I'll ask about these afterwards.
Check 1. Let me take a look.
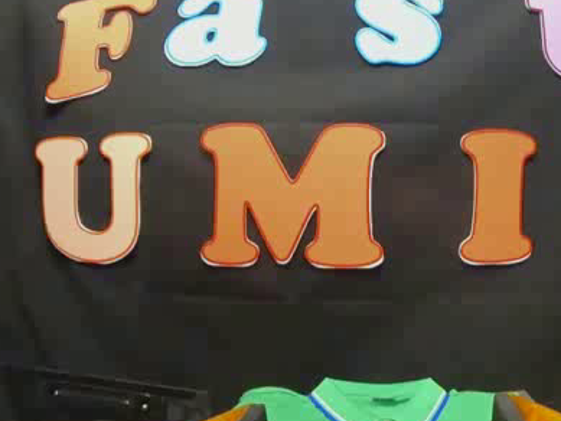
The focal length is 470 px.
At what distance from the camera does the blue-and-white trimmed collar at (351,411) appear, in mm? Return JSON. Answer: {"value_mm": 515}
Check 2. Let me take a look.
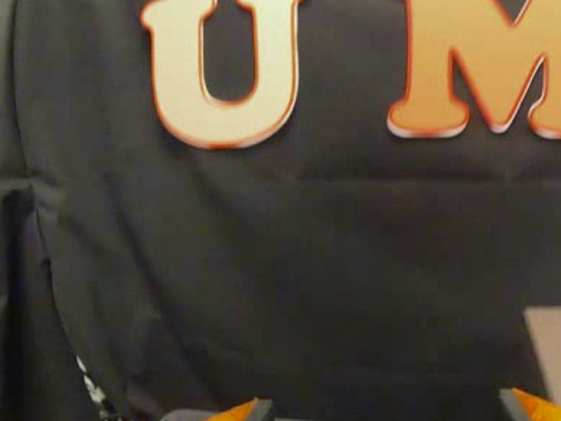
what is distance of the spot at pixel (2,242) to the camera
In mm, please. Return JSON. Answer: {"value_mm": 803}
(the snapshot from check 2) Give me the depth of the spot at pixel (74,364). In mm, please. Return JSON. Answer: {"value_mm": 900}
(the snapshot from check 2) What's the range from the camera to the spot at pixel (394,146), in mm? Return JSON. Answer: {"value_mm": 681}
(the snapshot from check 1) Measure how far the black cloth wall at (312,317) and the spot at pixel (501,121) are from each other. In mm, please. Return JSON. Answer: {"value_mm": 644}
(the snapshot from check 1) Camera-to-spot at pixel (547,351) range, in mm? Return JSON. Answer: {"value_mm": 909}
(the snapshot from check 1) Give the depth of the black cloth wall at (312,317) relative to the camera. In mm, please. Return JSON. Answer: {"value_mm": 968}
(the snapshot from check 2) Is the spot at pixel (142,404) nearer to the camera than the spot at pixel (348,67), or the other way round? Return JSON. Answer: {"value": "spot at pixel (348,67)"}
